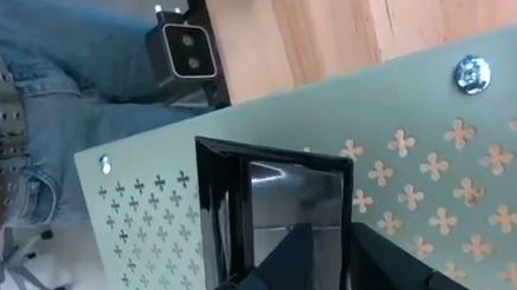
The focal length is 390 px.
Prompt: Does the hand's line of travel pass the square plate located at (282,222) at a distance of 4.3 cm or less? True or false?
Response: True

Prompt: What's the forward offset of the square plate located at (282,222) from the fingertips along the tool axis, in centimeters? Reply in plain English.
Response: 1.6 cm forward.

